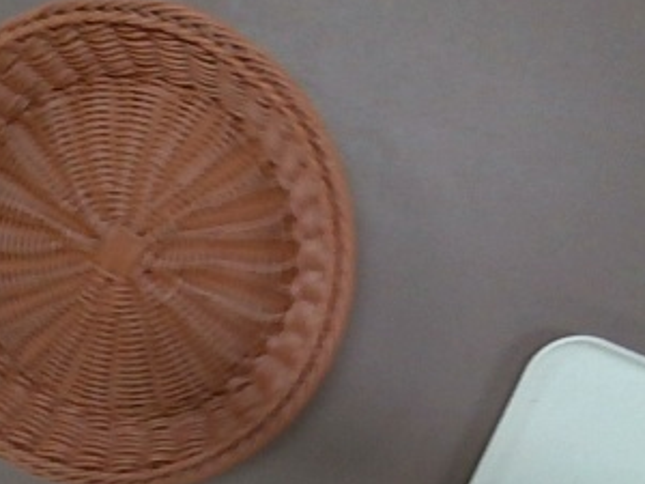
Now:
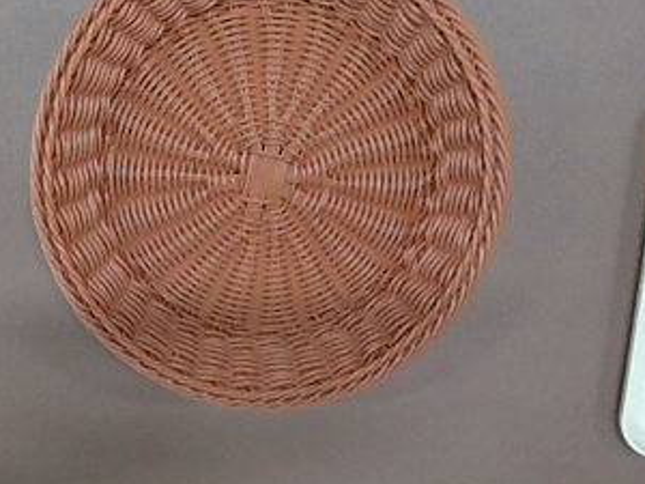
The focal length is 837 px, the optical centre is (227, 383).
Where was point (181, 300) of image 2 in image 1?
[4, 337]
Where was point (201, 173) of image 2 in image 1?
[62, 224]
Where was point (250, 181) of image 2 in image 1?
[104, 250]
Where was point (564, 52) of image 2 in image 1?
[455, 250]
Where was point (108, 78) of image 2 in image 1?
[5, 101]
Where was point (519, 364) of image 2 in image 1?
out of view
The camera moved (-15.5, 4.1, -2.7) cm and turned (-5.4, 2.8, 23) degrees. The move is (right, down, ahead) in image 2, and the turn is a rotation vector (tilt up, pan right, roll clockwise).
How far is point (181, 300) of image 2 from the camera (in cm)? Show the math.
Match in image 1: (4, 337)
Lens distortion: small
With the camera's turn undone = (4, 337) rotated by (5.4, -2.8, -23) degrees = (-57, 359)
Parallax in x = -57 − 181 = -238 px
Pixels from centre = -57 − 227 = -284 px
Depth = (focal length × move right − pixels from centre × move ahead) / parallax = (837 × (-15.5) − (-284) × (-2.7)) / (-238) = (-12973.5 − 766.8) / (-238) = -13740.3 / (-238) = 57.7 cm
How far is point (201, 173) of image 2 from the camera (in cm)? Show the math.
Match in image 1: (62, 224)
Lens distortion: small
With the camera's turn undone = (62, 224) rotated by (5.4, -2.8, -23) degrees = (-50, 229)
Parallax in x = -50 − 201 = -251 px
Pixels from centre = -50 − 227 = -277 px
Depth = (focal length × move right − pixels from centre × move ahead) / parallax = (837 × (-15.5) − (-277) × (-2.7)) / (-251) = (-12973.5 − 747.9) / (-251) = -13721.4 / (-251) = 54.7 cm
